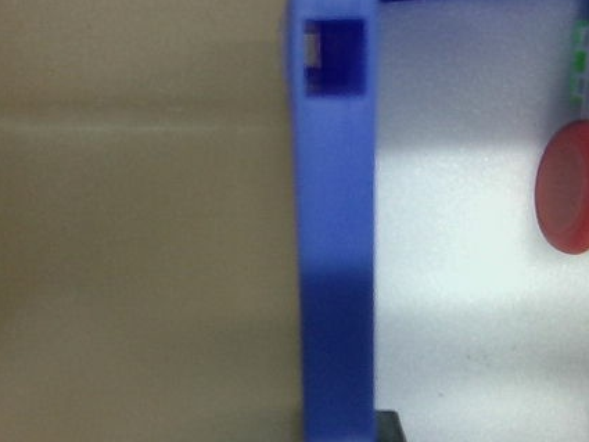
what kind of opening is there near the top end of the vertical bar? a squarish cutout
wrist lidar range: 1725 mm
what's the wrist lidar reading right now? The wrist lidar reads 1725 mm.
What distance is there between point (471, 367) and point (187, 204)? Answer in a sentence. The distance from point (471, 367) to point (187, 204) is 12.2 centimeters.
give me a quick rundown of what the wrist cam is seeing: A long blue bar runs top to bottom through the middle, with a plain tan surface to its left and a pale, shiny surface to its right. A rounded red object is at the right edge, with a bit of something green above it. The image is somewhat blurry.
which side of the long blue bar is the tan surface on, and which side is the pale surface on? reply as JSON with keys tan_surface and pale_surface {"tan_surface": "left of the blue bar", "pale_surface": "right of the blue bar"}
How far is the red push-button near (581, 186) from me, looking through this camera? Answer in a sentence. The camera depth at the red push-button near (581, 186) is 18.7 centimeters.
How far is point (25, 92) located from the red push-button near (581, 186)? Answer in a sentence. The vector from point (25, 92) to the red push-button near (581, 186) has a length of 19.2 centimeters.
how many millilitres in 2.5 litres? 2500 ml
